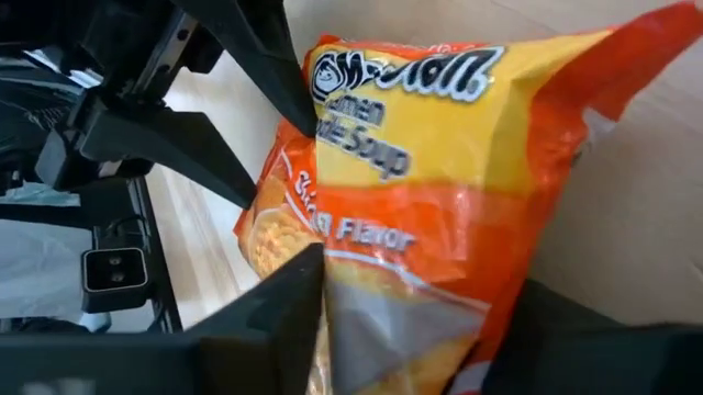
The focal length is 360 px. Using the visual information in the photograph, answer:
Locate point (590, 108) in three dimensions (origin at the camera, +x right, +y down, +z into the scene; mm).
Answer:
(47, -18, 70)

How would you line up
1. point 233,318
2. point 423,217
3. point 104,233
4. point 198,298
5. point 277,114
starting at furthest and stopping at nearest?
1. point 104,233
2. point 198,298
3. point 277,114
4. point 423,217
5. point 233,318

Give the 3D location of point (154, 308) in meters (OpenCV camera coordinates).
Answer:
(-0.165, 0.093, 0.297)

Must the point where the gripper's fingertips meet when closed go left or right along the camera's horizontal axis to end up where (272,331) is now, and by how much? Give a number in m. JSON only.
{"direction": "left", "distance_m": 0.023}

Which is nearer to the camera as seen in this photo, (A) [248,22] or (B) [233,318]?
(B) [233,318]

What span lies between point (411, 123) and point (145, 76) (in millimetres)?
148

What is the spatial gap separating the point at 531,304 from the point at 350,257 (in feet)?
0.148

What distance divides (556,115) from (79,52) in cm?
19.2

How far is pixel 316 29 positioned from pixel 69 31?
4.26 inches

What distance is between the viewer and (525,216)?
69 millimetres

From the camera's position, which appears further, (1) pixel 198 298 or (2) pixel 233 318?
(1) pixel 198 298

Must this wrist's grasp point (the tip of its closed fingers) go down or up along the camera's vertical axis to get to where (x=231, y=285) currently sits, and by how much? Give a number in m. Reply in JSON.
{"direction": "down", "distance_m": 0.035}

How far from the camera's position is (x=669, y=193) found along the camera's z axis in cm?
7.7

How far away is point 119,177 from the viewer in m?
0.209

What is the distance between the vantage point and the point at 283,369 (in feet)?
0.204

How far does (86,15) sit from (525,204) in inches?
7.29

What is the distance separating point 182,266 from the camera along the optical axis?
27.6 centimetres

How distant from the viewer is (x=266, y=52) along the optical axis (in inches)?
5.82

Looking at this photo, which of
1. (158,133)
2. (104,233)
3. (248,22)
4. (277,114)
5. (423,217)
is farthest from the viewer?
(104,233)

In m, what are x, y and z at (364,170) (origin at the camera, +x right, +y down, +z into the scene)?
(0.003, -0.008, 0.100)

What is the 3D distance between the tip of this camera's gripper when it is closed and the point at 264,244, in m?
0.059

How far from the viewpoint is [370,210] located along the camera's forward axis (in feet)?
0.315

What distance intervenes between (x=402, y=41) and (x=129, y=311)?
0.307 m

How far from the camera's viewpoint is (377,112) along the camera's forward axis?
10.3 centimetres

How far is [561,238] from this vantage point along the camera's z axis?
0.300 feet

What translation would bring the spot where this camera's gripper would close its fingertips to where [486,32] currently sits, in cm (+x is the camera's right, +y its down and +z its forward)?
(3.1, -7.0, 0.2)

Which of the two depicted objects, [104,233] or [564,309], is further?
[104,233]
